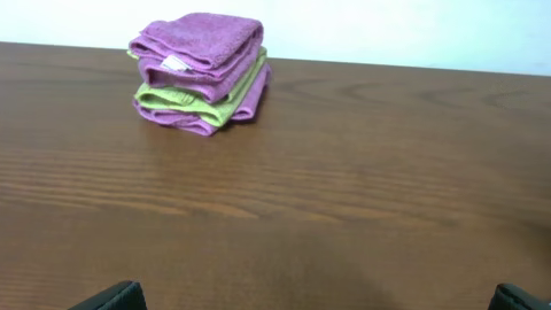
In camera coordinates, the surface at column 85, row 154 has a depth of 40.1 cm.
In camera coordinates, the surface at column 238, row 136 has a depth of 42.7 cm.
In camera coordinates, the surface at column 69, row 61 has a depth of 58.4 cm.
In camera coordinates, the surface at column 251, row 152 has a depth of 40.2 cm.
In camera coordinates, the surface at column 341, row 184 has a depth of 36.0 cm.
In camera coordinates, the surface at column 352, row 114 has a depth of 46.8 cm.
